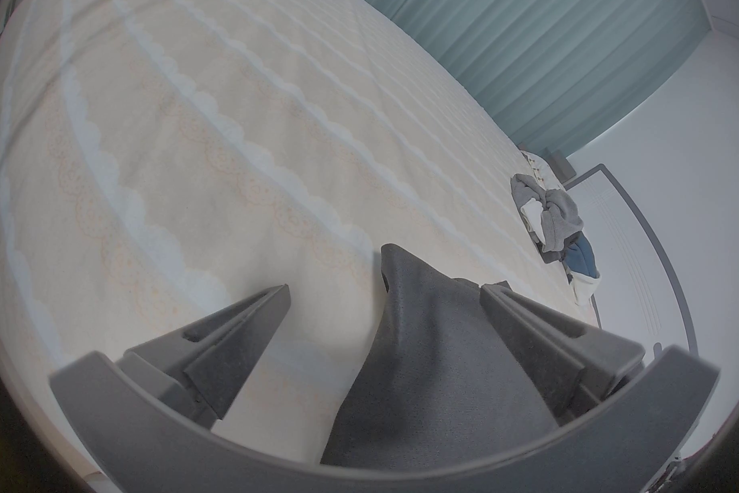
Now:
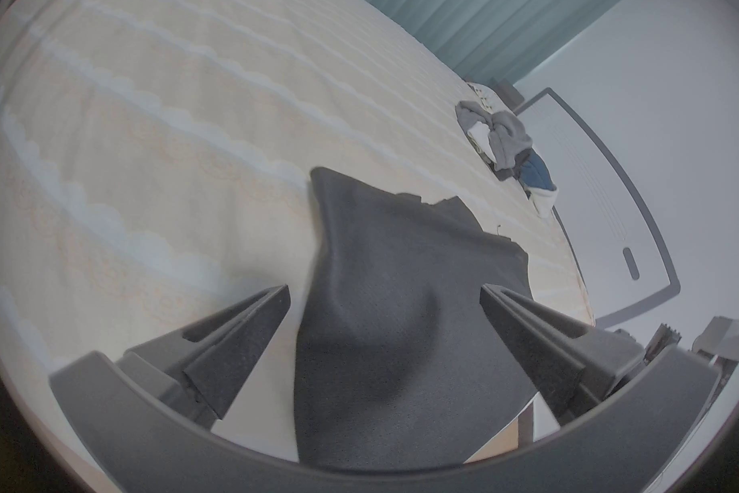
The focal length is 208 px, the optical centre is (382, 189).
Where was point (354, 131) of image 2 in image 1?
[421, 202]
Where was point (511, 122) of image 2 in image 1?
[564, 203]
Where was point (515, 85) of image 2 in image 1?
[569, 158]
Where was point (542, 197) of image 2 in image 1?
[583, 283]
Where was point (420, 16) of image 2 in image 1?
[483, 79]
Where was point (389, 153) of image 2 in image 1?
[450, 229]
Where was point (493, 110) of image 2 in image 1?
[546, 185]
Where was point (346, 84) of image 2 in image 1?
[418, 149]
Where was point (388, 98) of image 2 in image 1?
[453, 167]
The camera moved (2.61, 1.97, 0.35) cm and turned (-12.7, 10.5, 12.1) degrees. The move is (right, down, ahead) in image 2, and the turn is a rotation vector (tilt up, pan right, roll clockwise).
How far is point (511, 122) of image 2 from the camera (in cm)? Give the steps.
Match in image 1: (564, 203)
Lens distortion: too large to triangulate
Estimated depth ≈ 46.1 cm
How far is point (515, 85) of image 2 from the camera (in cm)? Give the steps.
Match in image 1: (569, 158)
Lens distortion: too large to triangulate
Estimated depth ≈ 145.8 cm
